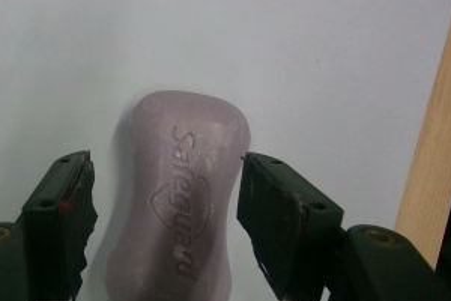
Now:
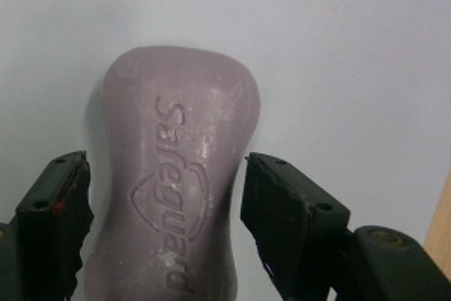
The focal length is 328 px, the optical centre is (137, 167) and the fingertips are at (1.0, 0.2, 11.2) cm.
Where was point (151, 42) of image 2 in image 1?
[169, 88]
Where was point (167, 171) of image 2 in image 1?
[179, 182]
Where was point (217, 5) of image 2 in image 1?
[218, 64]
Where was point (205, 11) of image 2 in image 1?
[209, 68]
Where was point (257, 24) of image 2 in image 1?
[249, 80]
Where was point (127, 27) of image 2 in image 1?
[148, 76]
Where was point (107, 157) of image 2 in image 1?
[132, 172]
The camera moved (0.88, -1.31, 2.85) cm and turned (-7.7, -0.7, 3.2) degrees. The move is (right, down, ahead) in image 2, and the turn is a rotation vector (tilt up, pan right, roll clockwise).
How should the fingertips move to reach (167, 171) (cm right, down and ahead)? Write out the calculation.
Match in image 1: (179, 182)
Lens distortion: small
With the camera's turn undone = (179, 182) rotated by (7.7, 0.7, -3.2) degrees = (183, 135)
Shift in y = 135 - 171 = -36 px
Pixels from centre = 135 - 167 = -32 px
Depth = (focal length * move down - pixels from centre * move ahead) / shift = (328 * (-1.31) - (-32) * 2.85) / (-36) = (-429.68 - (-91.2)) / (-36) = -338.48 / (-36) = 9.4 cm
Right of the camera = (x - centre x) * depth / focal length = (167 - 137) * 9.4 / 328 = 0.9 cm
Down from the camera = (y - centre y) * depth / focal length = (171 - 167) * 9.4 / 328 = 0.1 cm
From the fingertips = (right, down, depth) - fingertips = (0.9, 0.1, 9.4) - (1.0, 0.2, 11.2) = (-0.1, -0.1, -1.8) cm
Between the fingers? yes
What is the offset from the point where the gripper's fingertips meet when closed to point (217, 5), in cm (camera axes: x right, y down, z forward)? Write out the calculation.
Match in image 1: (218, 64)
Lens distortion: small
With the camera's turn undone = (218, 64) rotated by (7.7, 0.7, -3.2) degrees = (219, 8)
Shift in y = 8 - 5 = 3 px, too small to triangulate
Depth ≈ 12.2 cm
Right of the camera = (x - centre x) * depth / focal length = (217 - 137) * 12.2 / 328 = 3.0 cm
Down from the camera = (y - centre y) * depth / focal length = (5 - 167) * 12.2 / 328 = -6.0 cm
From the fingertips = (right, down, depth) - fingertips = (3.0, -6.0, 12.2) - (1.0, 0.2, 11.2) = (2.0, -6.2, 1.0) cm
Between the fingers? no
